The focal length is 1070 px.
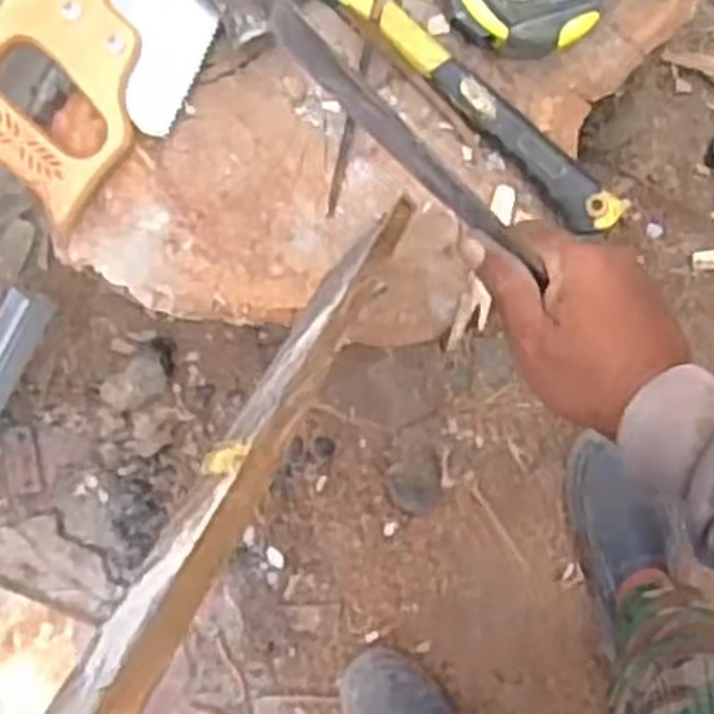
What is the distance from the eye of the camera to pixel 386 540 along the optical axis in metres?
1.245

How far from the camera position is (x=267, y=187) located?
2.194ft

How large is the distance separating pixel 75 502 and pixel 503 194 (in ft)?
2.527

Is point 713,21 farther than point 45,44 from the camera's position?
Yes

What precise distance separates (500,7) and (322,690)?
87.9 cm

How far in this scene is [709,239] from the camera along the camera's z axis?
120.4cm

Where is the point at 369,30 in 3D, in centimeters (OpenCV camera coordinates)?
(0.7, -20.1, 64.7)

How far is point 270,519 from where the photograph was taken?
125.2 cm

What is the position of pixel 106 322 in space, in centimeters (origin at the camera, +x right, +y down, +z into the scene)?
(-28.6, -4.1, 126.0)

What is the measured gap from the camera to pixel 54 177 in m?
0.648

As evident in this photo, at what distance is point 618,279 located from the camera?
20.82 inches

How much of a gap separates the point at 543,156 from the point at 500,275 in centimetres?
13.0

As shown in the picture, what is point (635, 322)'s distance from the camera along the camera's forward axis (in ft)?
1.730

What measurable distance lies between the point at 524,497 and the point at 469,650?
0.194 meters

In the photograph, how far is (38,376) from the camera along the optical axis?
1.257m

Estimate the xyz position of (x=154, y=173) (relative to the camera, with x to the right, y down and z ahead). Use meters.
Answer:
(-0.124, -0.114, 0.667)

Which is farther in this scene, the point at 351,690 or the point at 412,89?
the point at 351,690

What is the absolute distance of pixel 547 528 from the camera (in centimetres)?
122.9

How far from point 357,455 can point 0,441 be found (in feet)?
1.317

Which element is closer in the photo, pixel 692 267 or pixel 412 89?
pixel 412 89

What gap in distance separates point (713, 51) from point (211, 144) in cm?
75.6
